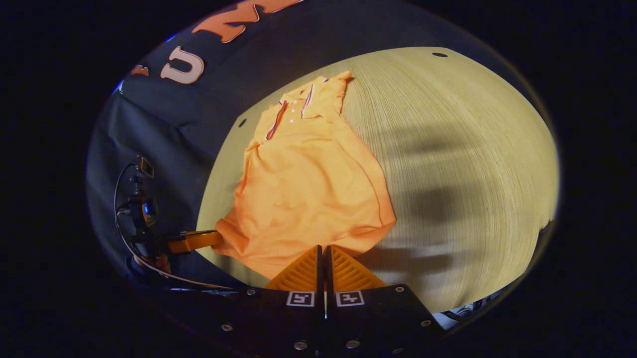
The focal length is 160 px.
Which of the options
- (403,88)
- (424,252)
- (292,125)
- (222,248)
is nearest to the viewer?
(424,252)

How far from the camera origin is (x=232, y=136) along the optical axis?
56.0 centimetres

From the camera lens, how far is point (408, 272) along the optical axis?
107 millimetres

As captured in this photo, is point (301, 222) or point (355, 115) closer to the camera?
point (301, 222)

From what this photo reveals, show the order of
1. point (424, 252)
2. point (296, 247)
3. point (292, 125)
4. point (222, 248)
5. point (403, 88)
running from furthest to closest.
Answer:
point (292, 125)
point (222, 248)
point (403, 88)
point (296, 247)
point (424, 252)

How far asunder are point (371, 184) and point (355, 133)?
90 mm

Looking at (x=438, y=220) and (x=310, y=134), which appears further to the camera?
(x=310, y=134)

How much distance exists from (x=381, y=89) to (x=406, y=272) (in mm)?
309

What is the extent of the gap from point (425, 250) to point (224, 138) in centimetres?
95.0

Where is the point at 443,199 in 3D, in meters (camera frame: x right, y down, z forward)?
(0.117, 0.017, 0.119)

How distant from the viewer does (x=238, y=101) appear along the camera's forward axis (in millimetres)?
608

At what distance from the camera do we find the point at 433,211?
4.71 inches

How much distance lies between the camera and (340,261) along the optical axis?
112 millimetres

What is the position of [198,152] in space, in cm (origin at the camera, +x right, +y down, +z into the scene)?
(-68.4, -19.9, 70.7)

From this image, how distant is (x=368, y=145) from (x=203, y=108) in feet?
2.622

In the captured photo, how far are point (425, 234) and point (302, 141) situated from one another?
220 millimetres

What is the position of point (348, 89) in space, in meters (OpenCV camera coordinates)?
(0.061, -0.223, 0.279)

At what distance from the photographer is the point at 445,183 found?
0.401 feet

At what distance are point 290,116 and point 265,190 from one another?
0.201m

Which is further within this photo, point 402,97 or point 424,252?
point 402,97

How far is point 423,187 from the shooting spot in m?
0.135

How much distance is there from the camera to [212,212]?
364mm

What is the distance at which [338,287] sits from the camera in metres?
0.078
